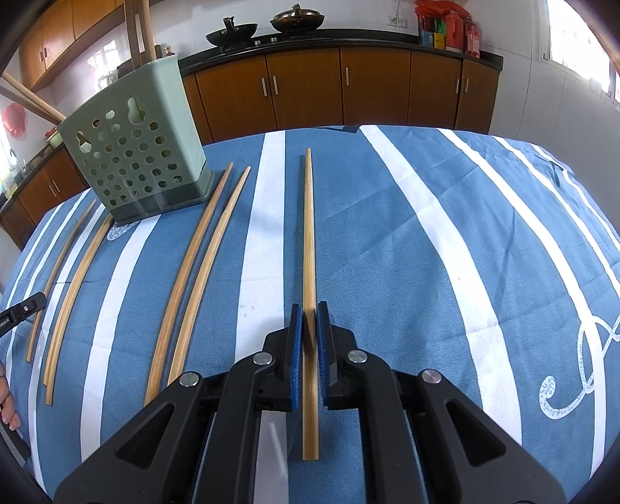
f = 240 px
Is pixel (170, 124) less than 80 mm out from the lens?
no

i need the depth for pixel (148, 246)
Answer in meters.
That's 0.180 m.

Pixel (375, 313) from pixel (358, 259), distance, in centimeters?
Around 3.9 cm, point to point.

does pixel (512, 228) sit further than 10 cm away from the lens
yes

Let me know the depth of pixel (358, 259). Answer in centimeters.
Somewhere near 15.4 cm.

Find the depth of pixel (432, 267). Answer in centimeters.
It's 14.3 cm away.

